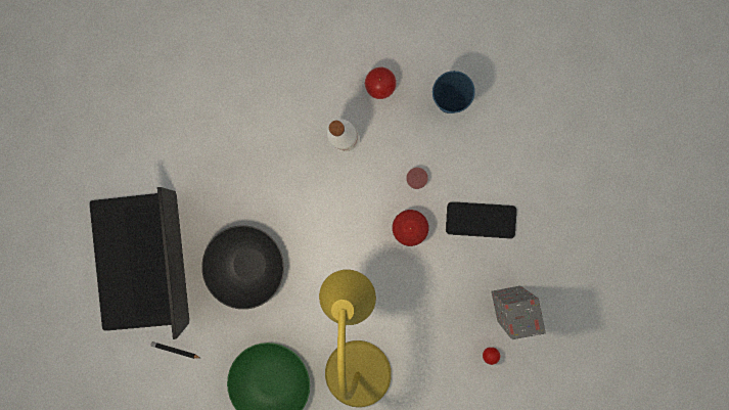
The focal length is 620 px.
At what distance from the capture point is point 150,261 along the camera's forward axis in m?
1.46

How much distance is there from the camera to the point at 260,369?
145.4 centimetres

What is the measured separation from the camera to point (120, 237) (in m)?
1.47

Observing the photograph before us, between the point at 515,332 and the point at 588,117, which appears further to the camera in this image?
the point at 588,117

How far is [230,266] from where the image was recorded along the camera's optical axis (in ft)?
4.78

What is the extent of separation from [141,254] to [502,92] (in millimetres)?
931

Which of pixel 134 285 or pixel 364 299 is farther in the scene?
pixel 134 285

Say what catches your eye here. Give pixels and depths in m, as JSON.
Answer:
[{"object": "bottle", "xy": [344, 136], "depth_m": 1.262}, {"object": "phone", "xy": [481, 220], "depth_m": 1.416}, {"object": "box", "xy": [518, 312], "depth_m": 1.226}, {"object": "cylinder", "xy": [417, 178], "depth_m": 1.412}]

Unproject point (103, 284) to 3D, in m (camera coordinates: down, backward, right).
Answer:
(0.193, -1.472, -0.629)

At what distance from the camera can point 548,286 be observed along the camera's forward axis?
1.41 m

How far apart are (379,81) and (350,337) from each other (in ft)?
1.95

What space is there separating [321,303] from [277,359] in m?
0.37

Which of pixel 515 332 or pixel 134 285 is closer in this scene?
pixel 515 332

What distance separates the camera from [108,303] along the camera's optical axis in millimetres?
1471

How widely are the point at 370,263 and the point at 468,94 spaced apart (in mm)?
444

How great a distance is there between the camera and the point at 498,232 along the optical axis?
4.637ft

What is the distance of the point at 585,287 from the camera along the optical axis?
1408 millimetres

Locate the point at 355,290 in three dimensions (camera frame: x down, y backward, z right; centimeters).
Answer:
(15.5, -110.9, -1.7)
